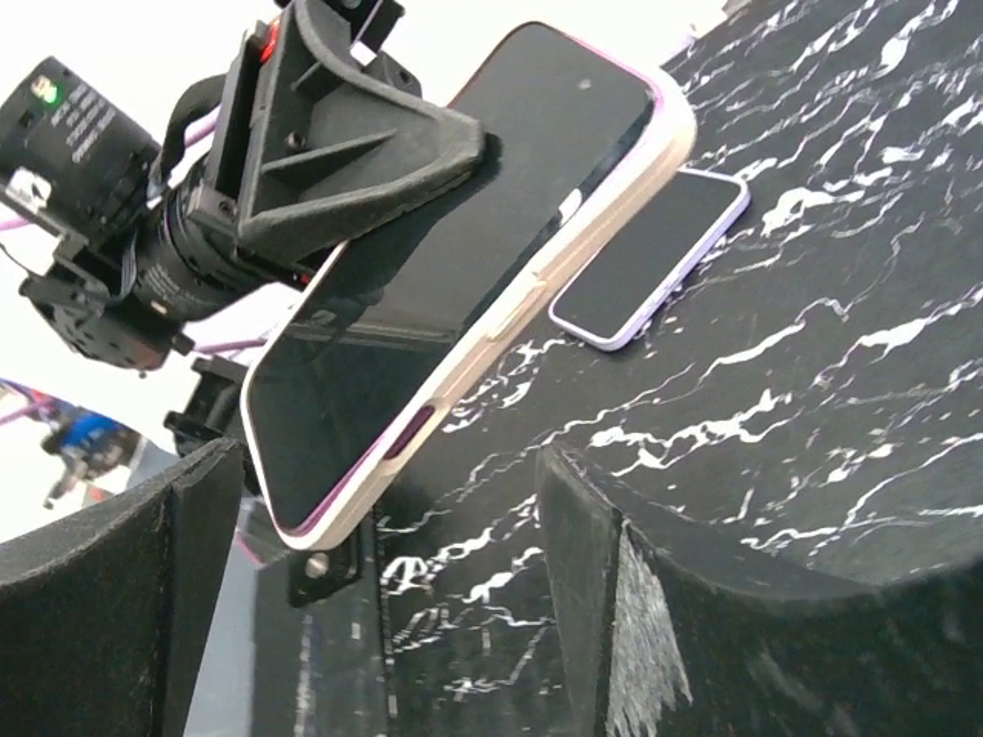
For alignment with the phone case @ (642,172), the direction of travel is right.
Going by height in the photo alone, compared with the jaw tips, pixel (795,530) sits lower.
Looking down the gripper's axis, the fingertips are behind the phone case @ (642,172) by 3 cm.
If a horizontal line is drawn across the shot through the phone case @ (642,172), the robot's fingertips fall below it.
